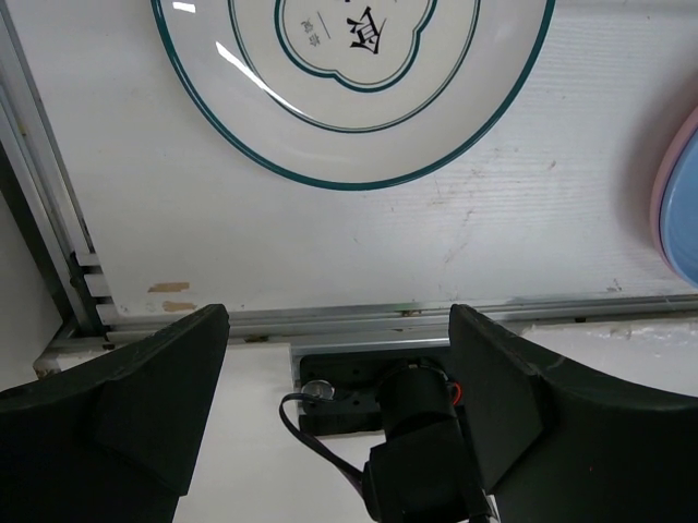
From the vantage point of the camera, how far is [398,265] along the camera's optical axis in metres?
0.330

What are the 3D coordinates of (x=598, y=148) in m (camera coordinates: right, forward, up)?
(0.171, 0.294, 0.083)

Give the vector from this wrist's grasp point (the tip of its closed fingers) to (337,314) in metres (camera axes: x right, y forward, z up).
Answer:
(-0.006, 0.202, -0.022)

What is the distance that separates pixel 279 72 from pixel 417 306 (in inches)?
8.11

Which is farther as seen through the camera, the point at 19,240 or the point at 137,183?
the point at 19,240

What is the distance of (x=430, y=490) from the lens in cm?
26.3

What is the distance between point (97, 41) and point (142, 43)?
2.4 cm

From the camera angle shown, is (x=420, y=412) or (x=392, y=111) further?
(x=420, y=412)

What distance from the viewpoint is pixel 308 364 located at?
37.8 cm

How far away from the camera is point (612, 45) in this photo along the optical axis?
259mm

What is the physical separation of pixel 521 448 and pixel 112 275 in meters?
0.311

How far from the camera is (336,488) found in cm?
47.1

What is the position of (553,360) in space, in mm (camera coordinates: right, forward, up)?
(43, 91, -20)

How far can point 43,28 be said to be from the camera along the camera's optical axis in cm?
23.0

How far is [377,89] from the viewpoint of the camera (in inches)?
9.66

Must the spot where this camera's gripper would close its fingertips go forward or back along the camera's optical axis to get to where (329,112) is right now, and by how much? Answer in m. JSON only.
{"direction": "forward", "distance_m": 0.100}

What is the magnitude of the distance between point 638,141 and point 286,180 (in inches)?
9.66

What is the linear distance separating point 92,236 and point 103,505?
0.264 meters

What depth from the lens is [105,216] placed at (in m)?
0.288

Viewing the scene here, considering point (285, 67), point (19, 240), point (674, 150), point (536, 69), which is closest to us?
point (285, 67)

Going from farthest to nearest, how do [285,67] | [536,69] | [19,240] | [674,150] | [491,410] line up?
[19,240] > [674,150] > [536,69] > [285,67] > [491,410]

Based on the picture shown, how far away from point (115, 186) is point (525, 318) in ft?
1.102

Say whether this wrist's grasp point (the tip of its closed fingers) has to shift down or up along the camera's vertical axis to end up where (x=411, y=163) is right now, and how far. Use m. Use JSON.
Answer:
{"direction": "up", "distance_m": 0.079}

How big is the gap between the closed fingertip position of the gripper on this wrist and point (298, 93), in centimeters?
15.1

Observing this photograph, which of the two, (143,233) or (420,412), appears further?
(420,412)

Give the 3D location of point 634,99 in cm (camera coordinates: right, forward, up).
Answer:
(18.6, 27.8, 11.1)

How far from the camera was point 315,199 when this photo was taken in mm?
295
